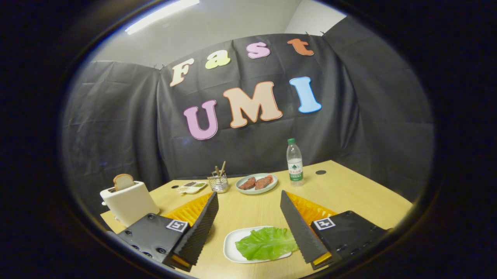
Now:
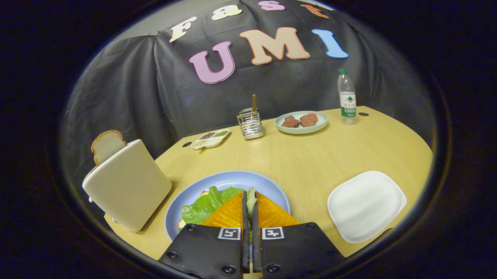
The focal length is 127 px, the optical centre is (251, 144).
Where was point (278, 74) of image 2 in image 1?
[253, 135]
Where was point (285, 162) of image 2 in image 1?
[226, 214]
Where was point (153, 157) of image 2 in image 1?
[149, 190]
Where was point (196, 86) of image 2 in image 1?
[187, 139]
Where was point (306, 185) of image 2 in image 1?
[229, 230]
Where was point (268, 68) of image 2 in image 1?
[245, 129]
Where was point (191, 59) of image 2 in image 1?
[185, 112]
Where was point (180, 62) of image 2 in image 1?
[177, 112]
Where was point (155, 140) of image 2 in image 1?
[151, 177]
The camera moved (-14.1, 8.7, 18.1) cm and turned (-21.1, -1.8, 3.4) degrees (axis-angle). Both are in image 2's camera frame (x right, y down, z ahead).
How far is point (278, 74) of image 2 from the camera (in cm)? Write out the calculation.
In image 1: (253, 135)
Lens distortion: too large to triangulate
Depth by eye ≈ 62.6 cm
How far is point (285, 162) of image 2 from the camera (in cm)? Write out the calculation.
In image 1: (226, 214)
Lens distortion: too large to triangulate
Depth by eye ≈ 28.6 cm
